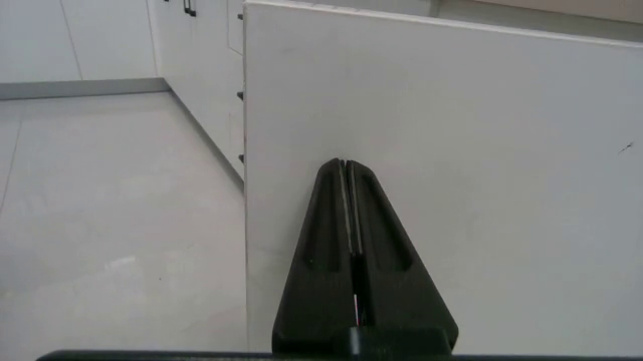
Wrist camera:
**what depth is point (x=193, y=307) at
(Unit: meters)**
0.9

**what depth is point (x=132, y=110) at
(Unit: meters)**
1.9

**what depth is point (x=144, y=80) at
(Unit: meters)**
2.0

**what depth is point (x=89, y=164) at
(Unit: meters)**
1.4

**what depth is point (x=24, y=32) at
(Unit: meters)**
1.6

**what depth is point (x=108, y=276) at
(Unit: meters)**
0.9

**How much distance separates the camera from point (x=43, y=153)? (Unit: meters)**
1.4

